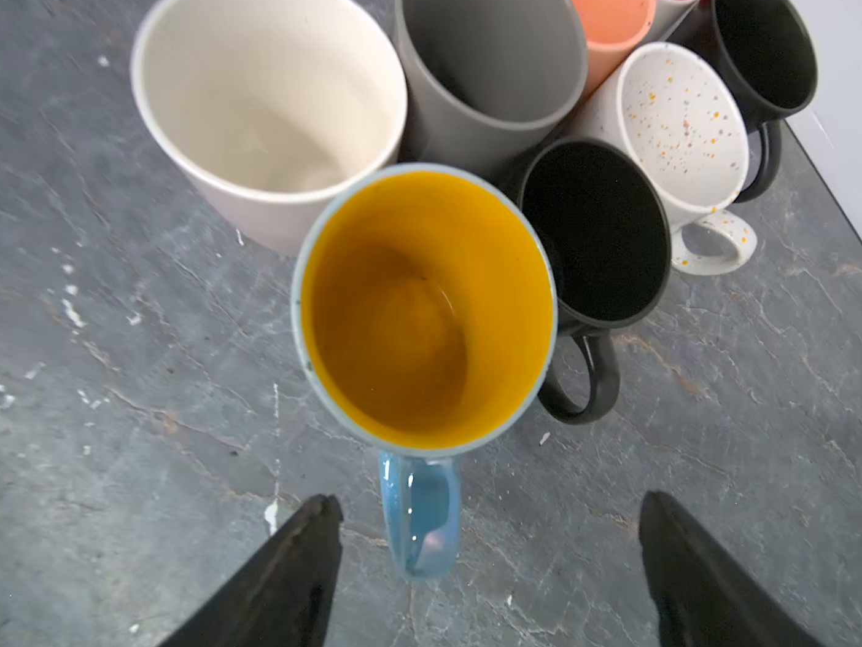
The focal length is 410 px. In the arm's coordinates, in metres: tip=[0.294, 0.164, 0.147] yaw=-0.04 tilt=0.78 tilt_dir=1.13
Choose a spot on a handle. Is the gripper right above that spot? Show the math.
Handle: at (420, 482)
Going straight down, the gripper lands at: (441, 478)
Gap right in the image ≈ -0.006 m
Gap up in the image ≈ -0.001 m
Image right, in the arm's axes = (cos(yaw), sin(yaw)) = (cos(-0.04), sin(-0.04)) = (0.999, -0.040)
Image up, in the arm's axes = (-sin(yaw), cos(yaw)) = (0.040, 0.999)
Move = gap right · image right + gap up · image up = -0.006 · (0.999, -0.040) + (-0.001) · (0.040, 0.999) = (-0.006, -0.001) m
Target = tip + move = (0.294, 0.164) + (-0.006, -0.001) = (0.288, 0.163) m
Distance to move = √((-0.006)² + (-0.001)²) = 0.006 m
Lined up (within 0.02 m)? 0.006 < 0.02, so yes
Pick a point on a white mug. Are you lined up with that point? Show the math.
White mug: at (661, 108)
Going straight down, the gripper lands at: (441, 478)
Gap right in the image ≈ 0.144 m
Gap up in the image ≈ 0.181 m
Image right, in the arm's axes = (cos(yaw), sin(yaw)) = (cos(-0.04), sin(-0.04)) = (0.999, -0.040)
Image up, in the arm's axes = (-sin(yaw), cos(yaw)) = (0.040, 0.999)
Move = gap right · image right + gap up · image up = 0.144 · (0.999, -0.040) + 0.181 · (0.040, 0.999) = (0.151, 0.175) m
Target = tip + move = (0.294, 0.164) + (0.151, 0.175) = (0.445, 0.339) m
Distance to move = √(0.151² + 0.175²) = 0.231 m
Lined up (within 0.02 m)? 0.231 ≥ 0.02, so no
